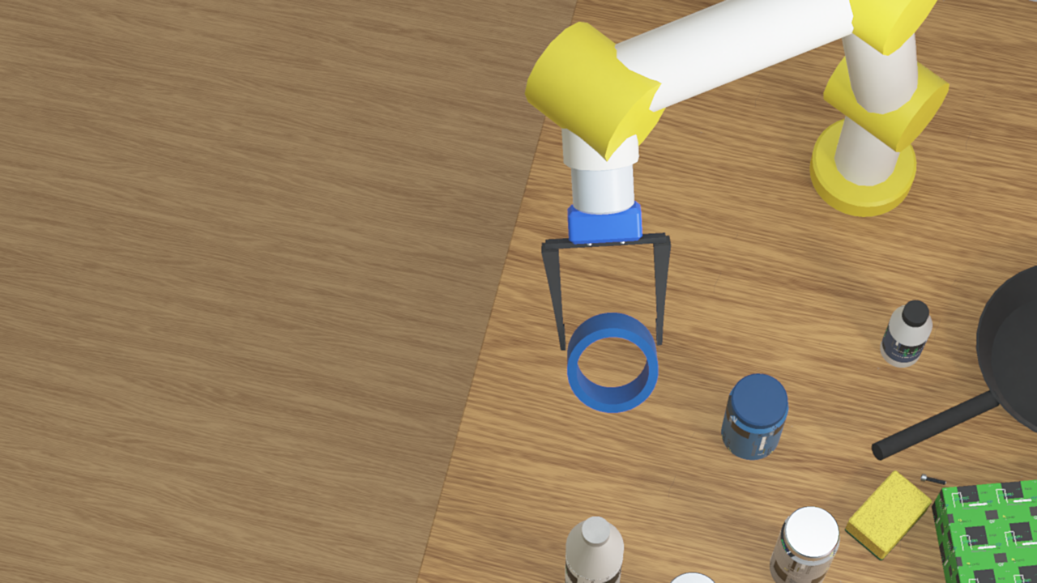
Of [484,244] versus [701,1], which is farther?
[484,244]

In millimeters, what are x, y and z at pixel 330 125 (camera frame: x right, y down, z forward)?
(-314, -279, 3139)

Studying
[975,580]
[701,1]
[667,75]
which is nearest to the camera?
[667,75]

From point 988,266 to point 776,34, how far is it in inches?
24.98

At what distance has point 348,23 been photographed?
322.6 cm

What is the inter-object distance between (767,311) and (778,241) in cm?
9.8

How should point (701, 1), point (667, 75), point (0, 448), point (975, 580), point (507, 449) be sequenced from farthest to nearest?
1. point (0, 448)
2. point (701, 1)
3. point (507, 449)
4. point (975, 580)
5. point (667, 75)

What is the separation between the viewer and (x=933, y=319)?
2298 millimetres

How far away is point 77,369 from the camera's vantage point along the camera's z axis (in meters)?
2.95

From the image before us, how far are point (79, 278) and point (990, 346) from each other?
1487 mm

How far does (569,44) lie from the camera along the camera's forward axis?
1851 mm

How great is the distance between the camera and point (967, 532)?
211.1 centimetres

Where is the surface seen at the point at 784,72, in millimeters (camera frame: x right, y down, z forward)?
(349, -287, 2453)

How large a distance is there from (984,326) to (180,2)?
1.61 metres

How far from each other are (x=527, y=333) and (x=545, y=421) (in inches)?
4.65

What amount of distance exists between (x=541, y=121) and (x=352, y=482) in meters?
0.70

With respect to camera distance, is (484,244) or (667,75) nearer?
(667,75)

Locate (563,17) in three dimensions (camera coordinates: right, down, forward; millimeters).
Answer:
(77, -472, 3225)

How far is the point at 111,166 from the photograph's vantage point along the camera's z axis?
122.47 inches

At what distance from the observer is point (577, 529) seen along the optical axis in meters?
2.04

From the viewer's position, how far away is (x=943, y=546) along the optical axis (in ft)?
7.06

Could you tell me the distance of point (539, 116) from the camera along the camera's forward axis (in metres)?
3.14
